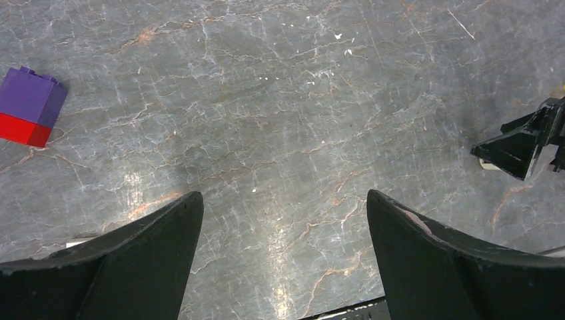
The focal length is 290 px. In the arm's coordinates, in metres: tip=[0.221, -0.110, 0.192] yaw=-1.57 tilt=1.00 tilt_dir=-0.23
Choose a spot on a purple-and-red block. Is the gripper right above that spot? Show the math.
Purple-and-red block: pixel (32, 93)
Where the gripper would land: (231, 190)
Error right in the picture ≈ -0.170 m
Error up in the picture ≈ 0.083 m
Picture right, in the arm's axes = (cos(yaw), sin(yaw)) = (cos(-1.57), sin(-1.57)) = (0.001, -1.000)
Picture up, in the arm's axes = (-sin(yaw), cos(yaw)) = (1.000, 0.001)
Move = error right · picture right + error up · picture up = -0.170 · (0.001, -1.000) + 0.083 · (1.000, 0.001) = (0.083, 0.170) m
New position = tip + move = (0.221, -0.110) + (0.083, 0.170) = (0.304, 0.060) m
Distance to move = √(0.083² + 0.170²) = 0.189 m
Lined up (within 0.02 m)? 0.189 ≥ 0.02, so no
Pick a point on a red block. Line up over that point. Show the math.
Red block: pixel (20, 131)
Where the gripper would land: (231, 190)
Error right in the picture ≈ -0.177 m
Error up in the picture ≈ 0.051 m
Picture right, in the arm's axes = (cos(yaw), sin(yaw)) = (cos(-1.57), sin(-1.57)) = (0.001, -1.000)
Picture up, in the arm's axes = (-sin(yaw), cos(yaw)) = (1.000, 0.001)
Move = error right · picture right + error up · picture up = -0.177 · (0.001, -1.000) + 0.051 · (1.000, 0.001) = (0.051, 0.177) m
New position = tip + move = (0.221, -0.110) + (0.051, 0.177) = (0.272, 0.067) m
Distance to move = √(0.051² + 0.177²) = 0.184 m
Already lined up (within 0.02 m)? 0.184 ≥ 0.02, so no
